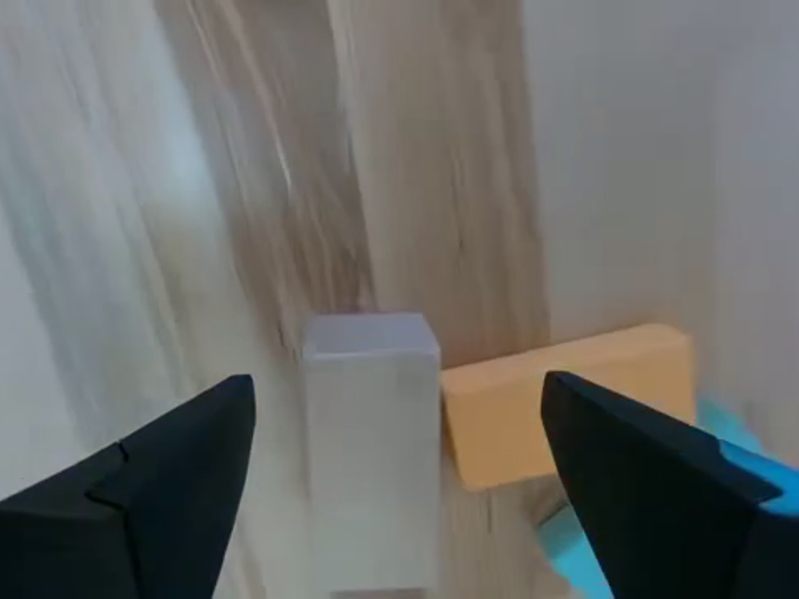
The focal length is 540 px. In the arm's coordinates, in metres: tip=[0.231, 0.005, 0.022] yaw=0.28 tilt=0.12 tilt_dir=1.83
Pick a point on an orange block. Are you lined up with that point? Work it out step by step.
Orange block: pixel (505, 418)
Going straight down, the gripper lands at: (393, 381)
Error right in the picture ≈ 0.029 m
Error up in the picture ≈ -0.015 m
Picture right, in the arm's axes = (cos(yaw), sin(yaw)) = (cos(0.28), sin(0.28)) = (0.961, 0.276)
Picture up, in the arm's axes = (-sin(yaw), cos(yaw)) = (-0.276, 0.961)
Move = error right · picture right + error up · picture up = 0.029 · (0.961, 0.276) + (-0.015) · (-0.276, 0.961) = (0.032, -0.006) m
New position = tip + move = (0.231, 0.005) + (0.032, -0.006) = (0.263, -0.001) m
Distance to move = √(0.032² + (-0.006)²) = 0.033 m
Lined up (within 0.02 m)? 0.033 ≥ 0.02, so no
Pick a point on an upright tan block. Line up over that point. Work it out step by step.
Upright tan block: pixel (370, 436)
Going straight down, the gripper lands at: (393, 381)
Error right in the picture ≈ -0.006 m
Error up in the picture ≈ -0.013 m
Picture right, in the arm's axes = (cos(yaw), sin(yaw)) = (cos(0.28), sin(0.28)) = (0.961, 0.276)
Picture up, in the arm's axes = (-sin(yaw), cos(yaw)) = (-0.276, 0.961)
Move = error right · picture right + error up · picture up = -0.006 · (0.961, 0.276) + (-0.013) · (-0.276, 0.961) = (-0.002, -0.014) m
New position = tip + move = (0.231, 0.005) + (-0.002, -0.014) = (0.229, -0.009) m
Distance to move = √((-0.002)² + (-0.014)²) = 0.014 m
Lined up before the move (within 0.02 m)? 0.014 < 0.02, so yes
